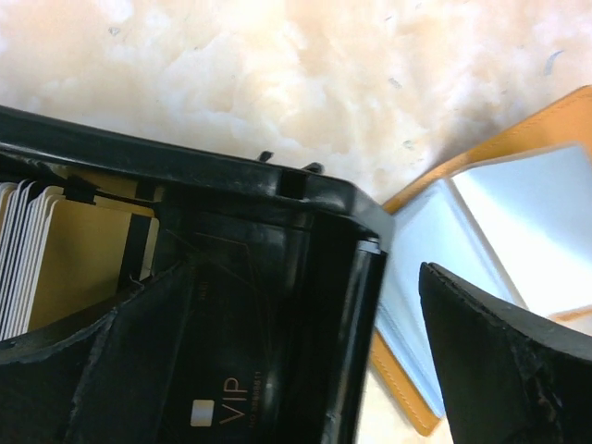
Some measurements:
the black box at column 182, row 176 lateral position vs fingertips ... 1.1in left
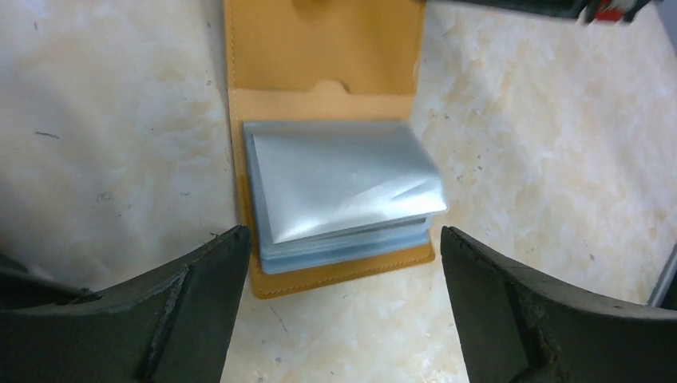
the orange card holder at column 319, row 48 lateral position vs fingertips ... 0.5in left
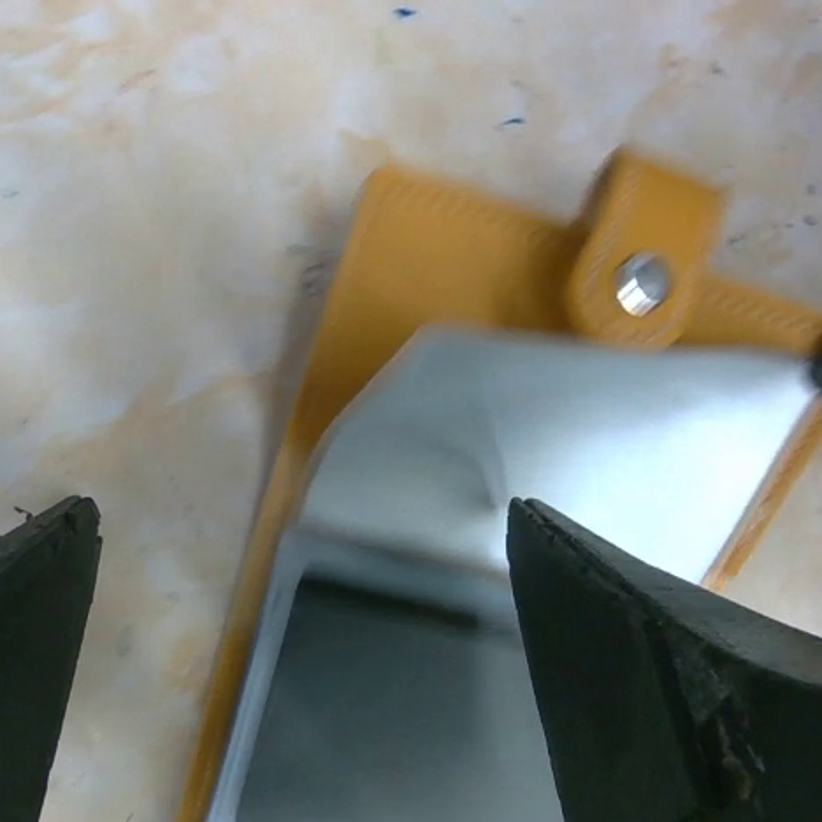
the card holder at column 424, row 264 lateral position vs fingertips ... 0.9in right
